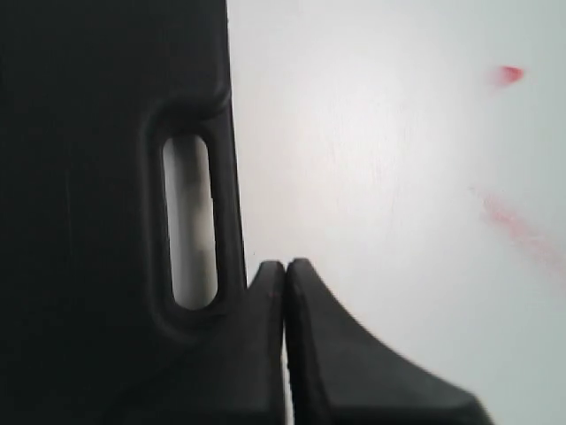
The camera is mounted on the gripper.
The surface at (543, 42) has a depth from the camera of 32 cm.
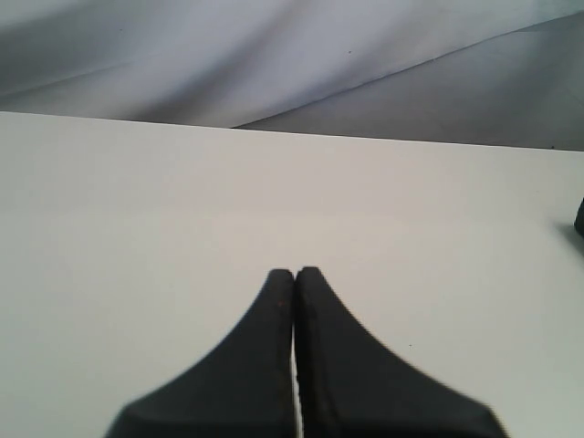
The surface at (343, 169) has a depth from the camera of 60 cm.
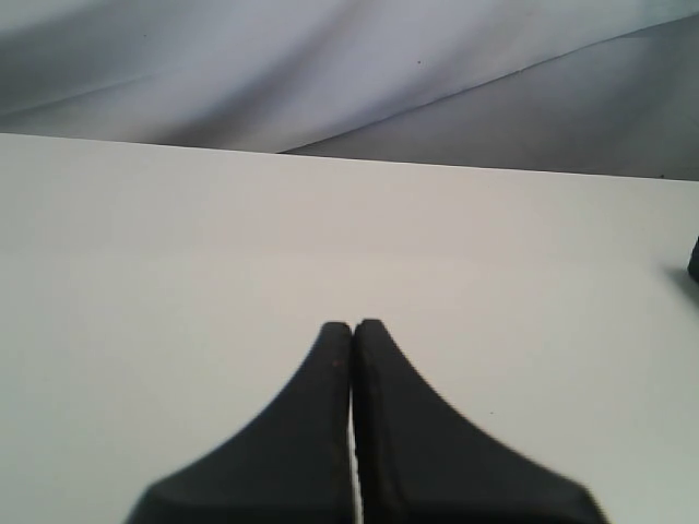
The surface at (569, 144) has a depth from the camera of 98 cm.
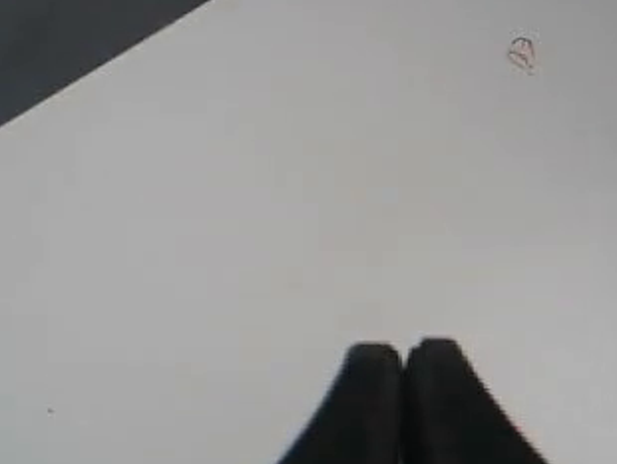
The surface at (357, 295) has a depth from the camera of 41 cm.
